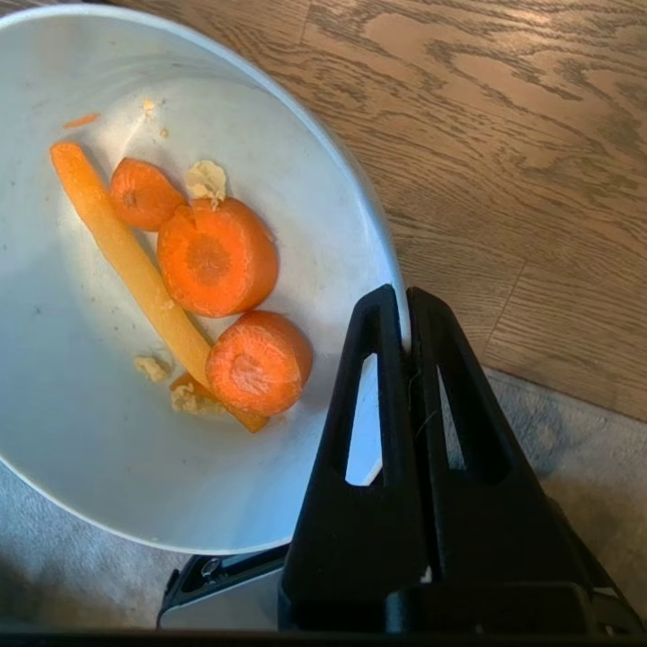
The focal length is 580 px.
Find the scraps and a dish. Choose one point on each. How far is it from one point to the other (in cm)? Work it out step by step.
Scraps: at (214, 261), depth ≈ 14.6 cm
Dish: at (2, 359), depth ≈ 14.8 cm
Offset across the image ≈ 6.1 cm
Depth offset = 14.8 - 14.6 = 0.2 cm
Straight-line distance = √(offset across the image² + depth offset²) = √(6.1² + 0.2²) = 6.1 cm
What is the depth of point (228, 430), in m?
0.165
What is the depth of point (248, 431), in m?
0.164
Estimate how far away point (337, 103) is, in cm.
60.7
